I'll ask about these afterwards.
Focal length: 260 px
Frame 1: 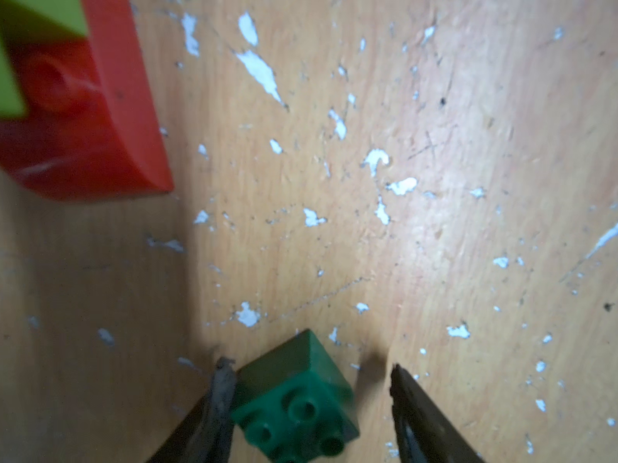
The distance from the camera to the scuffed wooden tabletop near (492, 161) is 8.2 centimeters.
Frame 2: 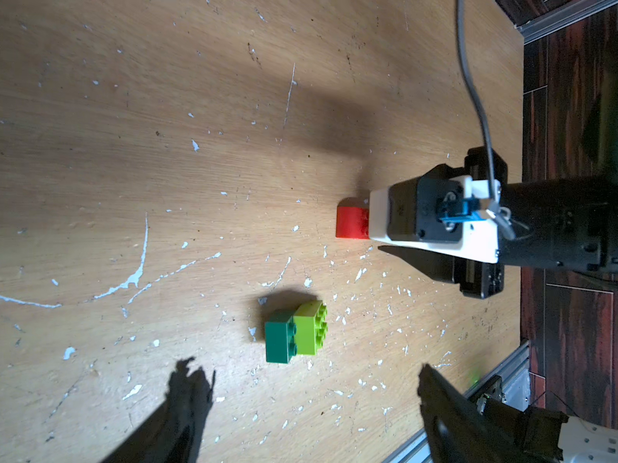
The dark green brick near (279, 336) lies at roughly 21.0 centimeters from the camera.
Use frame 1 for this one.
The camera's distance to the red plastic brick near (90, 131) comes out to 5.6 centimeters.
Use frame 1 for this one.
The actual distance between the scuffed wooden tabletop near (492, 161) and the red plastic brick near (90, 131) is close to 10.8 centimeters.
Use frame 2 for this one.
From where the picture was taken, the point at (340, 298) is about 29.0 centimeters away.
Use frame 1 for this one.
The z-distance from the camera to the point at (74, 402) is 10.2 centimeters.
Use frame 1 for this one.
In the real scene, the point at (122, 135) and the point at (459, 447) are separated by 10.4 centimeters, point to point.
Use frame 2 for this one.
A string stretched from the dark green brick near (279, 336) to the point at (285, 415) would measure 9.6 centimeters.
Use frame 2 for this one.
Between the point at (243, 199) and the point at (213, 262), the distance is 5.5 centimeters.
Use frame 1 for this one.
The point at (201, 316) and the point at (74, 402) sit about 6.5 centimeters from each other.
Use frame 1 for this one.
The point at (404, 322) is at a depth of 9.7 centimeters.
